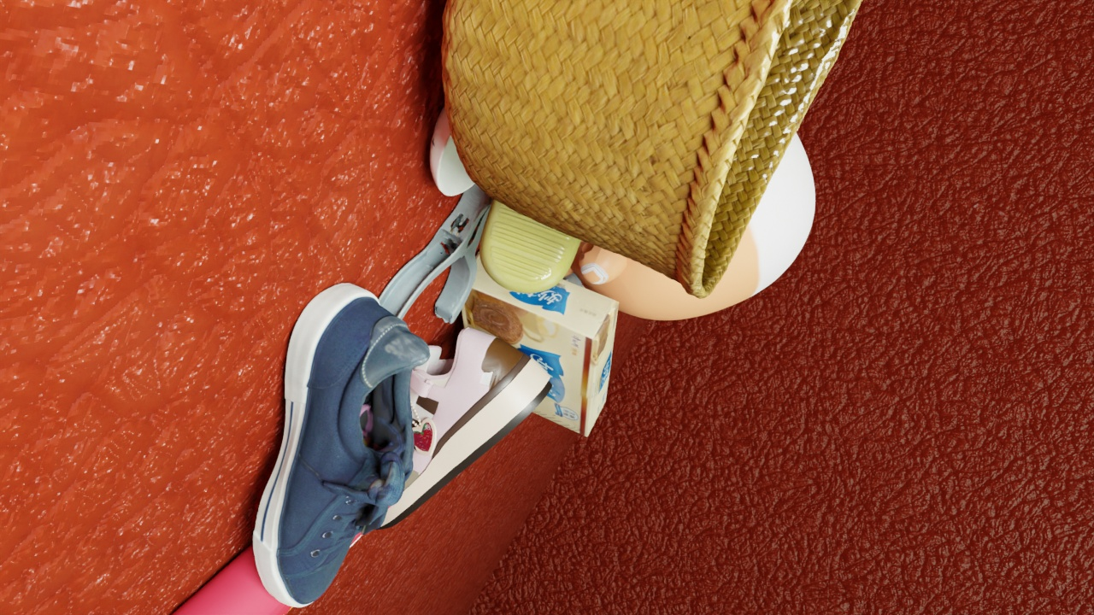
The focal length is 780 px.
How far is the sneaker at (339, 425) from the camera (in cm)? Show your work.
Opposite edges: (364, 288), (305, 606)
Actual size across the view ≈ 24.7 cm
Size in the image = √((364 - 305)² + (606 - 288)²) = 323 px
Distance = focal length · actual size / size in the image = 780 · 24.7 / 323 = 59.6 cm
